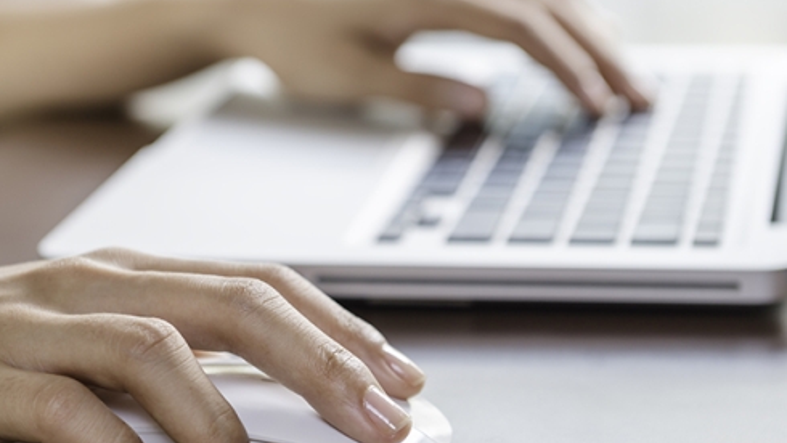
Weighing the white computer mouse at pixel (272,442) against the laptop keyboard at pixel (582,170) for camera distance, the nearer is the white computer mouse.
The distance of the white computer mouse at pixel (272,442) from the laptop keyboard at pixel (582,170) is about 8.5 inches.
